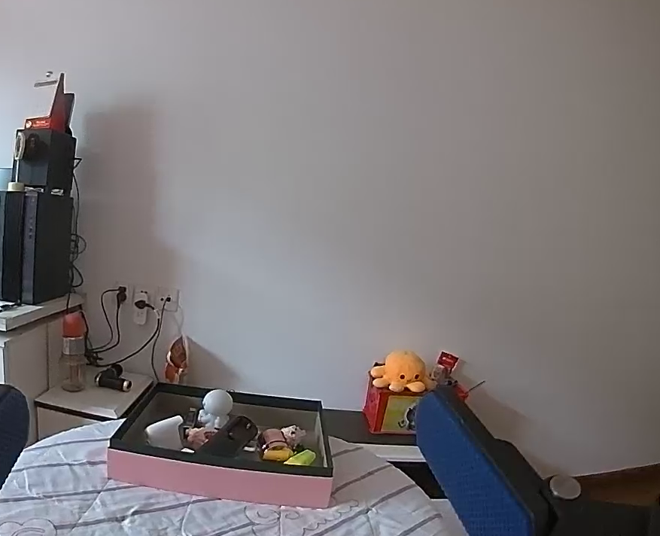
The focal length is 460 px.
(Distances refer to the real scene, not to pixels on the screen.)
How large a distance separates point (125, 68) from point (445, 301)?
4.921 ft

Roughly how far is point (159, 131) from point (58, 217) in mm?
490

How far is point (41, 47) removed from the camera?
1.498 metres

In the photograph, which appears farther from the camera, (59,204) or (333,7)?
(333,7)

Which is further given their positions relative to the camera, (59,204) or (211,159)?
(211,159)

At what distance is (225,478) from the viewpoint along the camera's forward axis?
50.7 centimetres

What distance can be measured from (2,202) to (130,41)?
2.698ft

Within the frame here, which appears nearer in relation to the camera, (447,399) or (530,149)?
(447,399)

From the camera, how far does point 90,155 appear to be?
1.542 m

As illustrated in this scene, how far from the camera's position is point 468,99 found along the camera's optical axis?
1679mm

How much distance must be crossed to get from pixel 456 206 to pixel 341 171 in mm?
453

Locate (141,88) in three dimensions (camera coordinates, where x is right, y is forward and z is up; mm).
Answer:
(-686, 1553, 685)

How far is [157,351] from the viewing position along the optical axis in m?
1.599

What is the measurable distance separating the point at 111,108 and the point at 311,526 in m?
1.615

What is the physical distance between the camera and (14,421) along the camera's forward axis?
87mm

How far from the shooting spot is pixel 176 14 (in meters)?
1.552

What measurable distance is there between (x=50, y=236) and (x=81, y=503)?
1161mm

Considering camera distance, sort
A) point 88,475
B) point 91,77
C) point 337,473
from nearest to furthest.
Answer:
point 88,475 → point 337,473 → point 91,77

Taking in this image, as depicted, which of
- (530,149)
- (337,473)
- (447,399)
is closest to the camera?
(447,399)

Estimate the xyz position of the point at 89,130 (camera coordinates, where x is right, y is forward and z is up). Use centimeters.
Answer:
(-89.2, 153.8, 53.1)

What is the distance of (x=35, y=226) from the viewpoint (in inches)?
48.03

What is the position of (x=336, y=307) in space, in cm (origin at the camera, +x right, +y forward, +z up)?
(2.3, 166.3, -14.0)

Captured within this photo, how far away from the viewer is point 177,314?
5.271 ft
